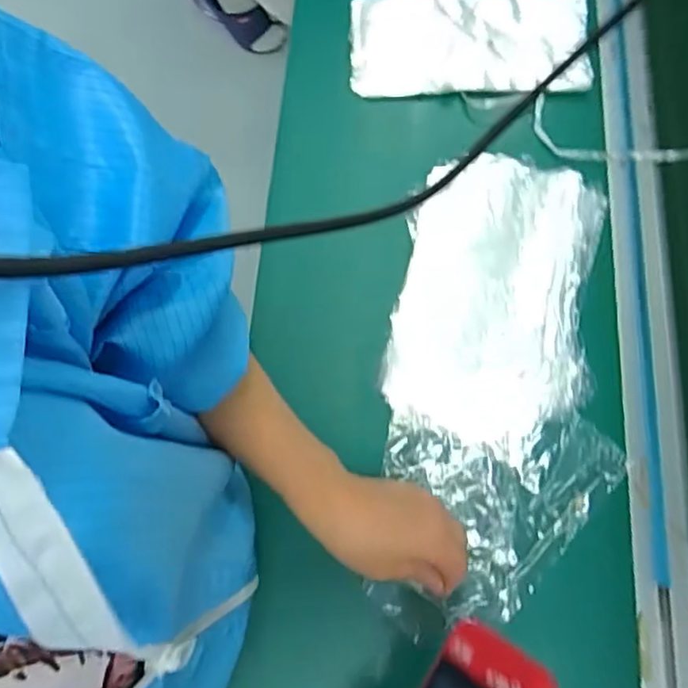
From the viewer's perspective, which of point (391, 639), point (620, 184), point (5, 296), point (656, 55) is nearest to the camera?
point (5, 296)

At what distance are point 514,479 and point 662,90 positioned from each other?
108.3cm

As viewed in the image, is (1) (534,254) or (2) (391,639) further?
(1) (534,254)

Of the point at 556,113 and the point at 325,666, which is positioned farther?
the point at 556,113

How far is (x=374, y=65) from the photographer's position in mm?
608

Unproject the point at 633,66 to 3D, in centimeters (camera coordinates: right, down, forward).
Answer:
(26.0, -24.8, 56.5)

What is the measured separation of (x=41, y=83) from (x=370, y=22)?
1.445ft

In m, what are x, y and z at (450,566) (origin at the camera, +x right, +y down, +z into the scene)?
(0.070, 0.146, 0.408)

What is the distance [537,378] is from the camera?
1.602 ft

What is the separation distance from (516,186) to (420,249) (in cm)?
10.0

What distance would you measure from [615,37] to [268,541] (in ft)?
1.695

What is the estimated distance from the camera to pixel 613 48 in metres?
0.554

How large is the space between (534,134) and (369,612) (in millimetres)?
440

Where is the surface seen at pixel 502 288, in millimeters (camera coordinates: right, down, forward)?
(128, -44, 504)

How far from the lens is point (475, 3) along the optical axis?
61.6 cm

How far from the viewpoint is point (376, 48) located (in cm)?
60.9

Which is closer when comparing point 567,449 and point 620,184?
point 567,449

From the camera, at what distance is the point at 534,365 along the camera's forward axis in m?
0.490

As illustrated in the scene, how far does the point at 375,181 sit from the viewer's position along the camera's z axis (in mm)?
568

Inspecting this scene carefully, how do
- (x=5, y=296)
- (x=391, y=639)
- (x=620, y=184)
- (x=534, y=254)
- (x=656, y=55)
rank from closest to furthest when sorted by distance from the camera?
1. (x=5, y=296)
2. (x=391, y=639)
3. (x=534, y=254)
4. (x=620, y=184)
5. (x=656, y=55)

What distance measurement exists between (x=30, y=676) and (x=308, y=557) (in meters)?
0.307

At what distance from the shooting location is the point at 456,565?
0.411 metres

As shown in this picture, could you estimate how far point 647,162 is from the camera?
1.880ft
